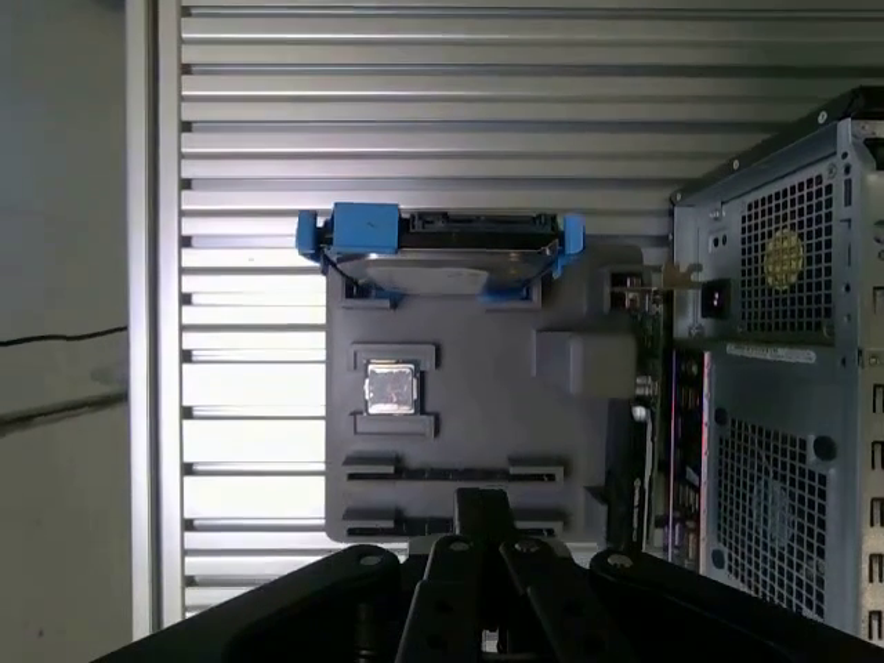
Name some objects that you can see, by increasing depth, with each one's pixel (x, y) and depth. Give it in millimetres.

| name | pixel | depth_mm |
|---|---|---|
| silver computer case | [790, 232] | 270 |
| CPU processor chip | [390, 387] | 357 |

